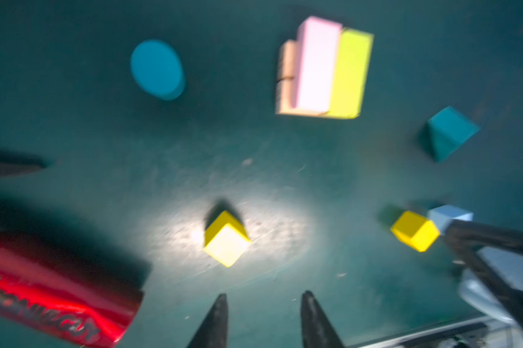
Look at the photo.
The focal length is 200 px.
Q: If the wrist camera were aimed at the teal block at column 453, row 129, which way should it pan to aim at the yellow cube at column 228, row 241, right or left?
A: left
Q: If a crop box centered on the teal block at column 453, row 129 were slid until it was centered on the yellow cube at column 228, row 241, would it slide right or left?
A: left
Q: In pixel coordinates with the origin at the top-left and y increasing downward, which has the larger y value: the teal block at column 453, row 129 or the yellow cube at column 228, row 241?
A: the yellow cube
